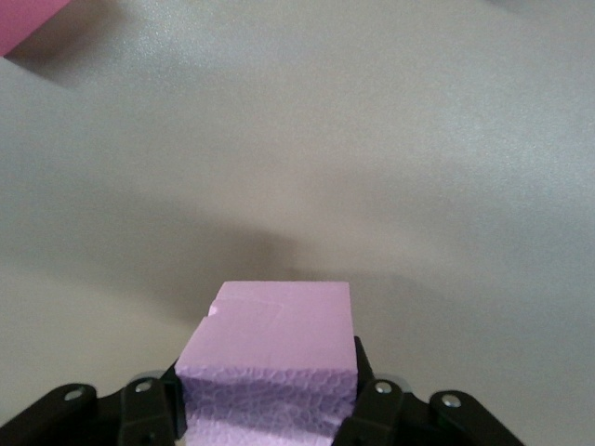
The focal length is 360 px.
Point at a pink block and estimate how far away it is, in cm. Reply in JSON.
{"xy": [267, 366], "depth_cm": 11.5}
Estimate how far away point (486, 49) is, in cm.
18.2
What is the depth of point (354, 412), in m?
0.095
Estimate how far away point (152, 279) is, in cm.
23.1
